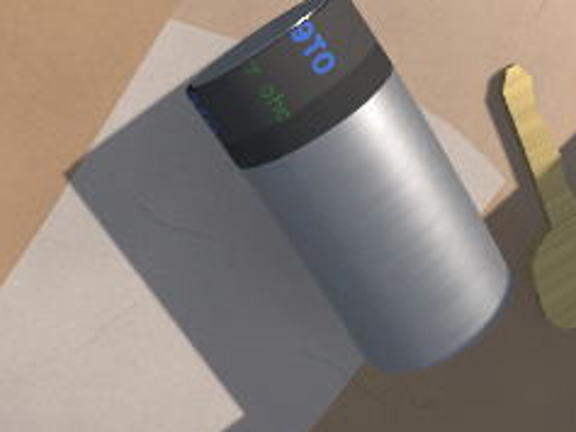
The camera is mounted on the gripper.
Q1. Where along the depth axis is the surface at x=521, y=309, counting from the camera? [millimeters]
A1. 136 mm

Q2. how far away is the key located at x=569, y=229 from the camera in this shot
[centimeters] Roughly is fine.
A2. 13 cm

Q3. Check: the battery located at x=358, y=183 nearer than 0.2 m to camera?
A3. yes

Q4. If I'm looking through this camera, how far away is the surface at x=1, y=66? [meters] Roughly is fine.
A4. 0.11 m

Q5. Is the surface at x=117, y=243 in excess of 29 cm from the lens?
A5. no

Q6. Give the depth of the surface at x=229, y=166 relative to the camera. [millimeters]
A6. 119 mm

